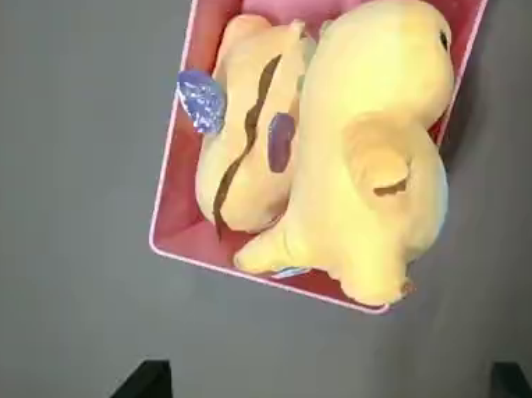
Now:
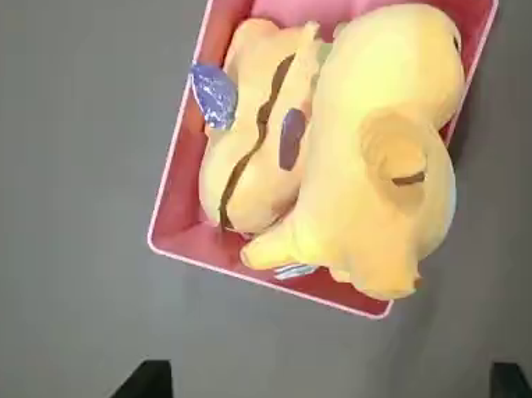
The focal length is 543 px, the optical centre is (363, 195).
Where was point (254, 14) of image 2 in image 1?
[245, 9]
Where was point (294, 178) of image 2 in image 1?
[286, 180]
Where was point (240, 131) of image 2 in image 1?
[229, 136]
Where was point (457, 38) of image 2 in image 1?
[445, 31]
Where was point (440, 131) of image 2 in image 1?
[430, 129]
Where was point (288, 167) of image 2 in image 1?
[280, 170]
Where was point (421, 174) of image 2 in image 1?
[402, 183]
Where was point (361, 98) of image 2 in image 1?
[344, 102]
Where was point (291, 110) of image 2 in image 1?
[277, 114]
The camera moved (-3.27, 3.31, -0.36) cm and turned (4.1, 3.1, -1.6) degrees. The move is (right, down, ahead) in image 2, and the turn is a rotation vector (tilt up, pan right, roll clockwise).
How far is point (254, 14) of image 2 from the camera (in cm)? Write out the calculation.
In image 1: (245, 9)
Lens distortion: small
Without the rotation = (245, 9) rotated by (-4.1, -3.1, 1.6) degrees = (221, 46)
Shift in x = 221 - 254 = -33 px
Pixels from centre = 221 - 363 = -142 px
Depth = (focal length * move right - pixels from centre * move ahead) / shift = (543 * (-3.27) - (-142) * (-0.36)) / (-33) = (-1775.61 - 51.12) / (-33) = -1826.73 / (-33) = 55.4 cm
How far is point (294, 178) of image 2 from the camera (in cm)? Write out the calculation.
In image 1: (286, 180)
Lens distortion: small
Without the rotation = (286, 180) rotated by (-4.1, -3.1, 1.6) degrees = (256, 216)
Shift in x = 256 - 294 = -38 px
Pixels from centre = 256 - 363 = -107 px
Depth = (focal length * move right - pixels from centre * move ahead) / shift = (543 * (-3.27) - (-107) * (-0.36)) / (-38) = (-1775.61 - 38.52) / (-38) = -1814.13 / (-38) = 47.7 cm
